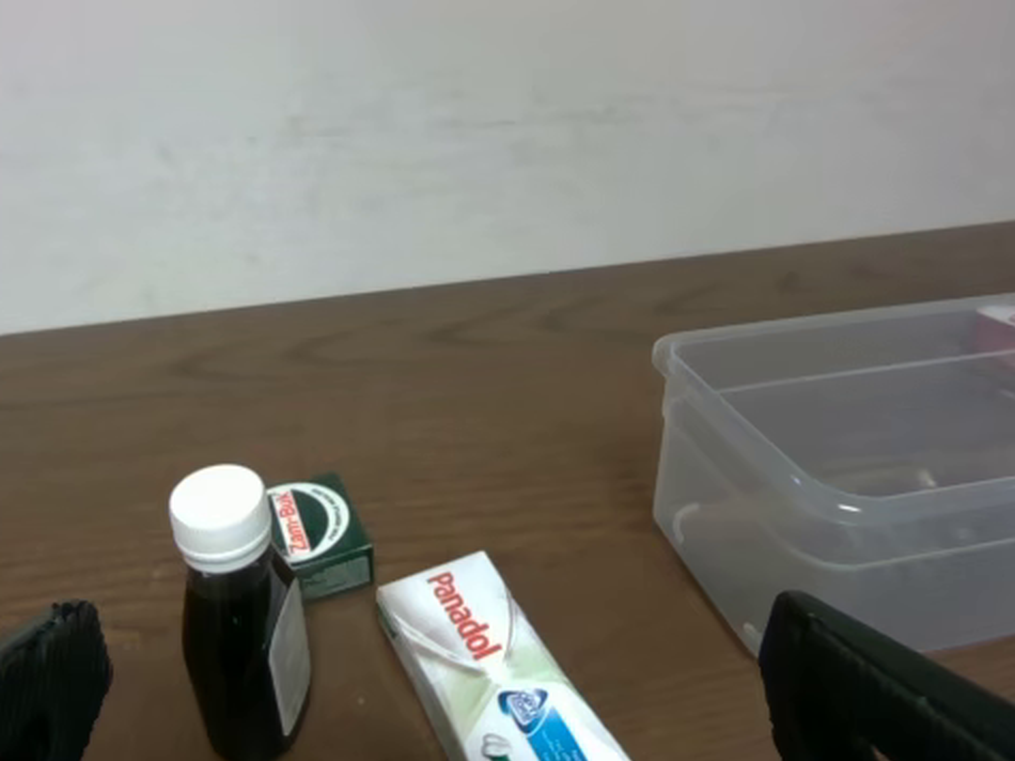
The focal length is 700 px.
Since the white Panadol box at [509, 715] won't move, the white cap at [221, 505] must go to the right in the image to meet it.
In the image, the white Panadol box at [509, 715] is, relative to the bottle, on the right.
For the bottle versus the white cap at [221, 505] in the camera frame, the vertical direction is down.
